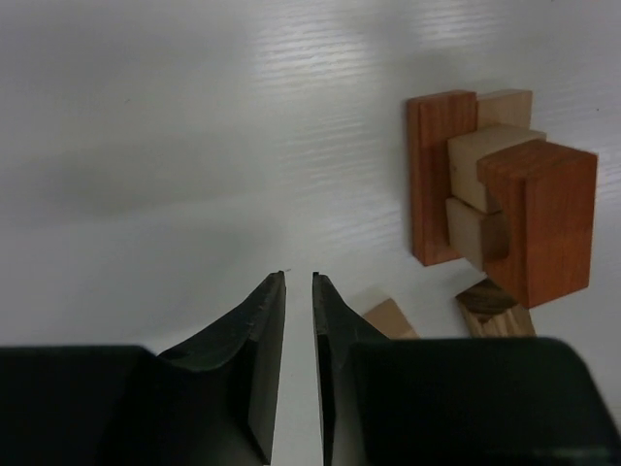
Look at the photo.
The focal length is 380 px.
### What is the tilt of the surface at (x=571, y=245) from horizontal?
1°

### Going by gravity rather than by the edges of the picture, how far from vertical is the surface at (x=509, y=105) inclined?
88°

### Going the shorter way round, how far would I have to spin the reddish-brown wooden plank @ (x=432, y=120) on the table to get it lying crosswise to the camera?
82°

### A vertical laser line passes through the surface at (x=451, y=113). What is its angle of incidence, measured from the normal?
1°

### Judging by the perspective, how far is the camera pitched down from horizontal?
63°

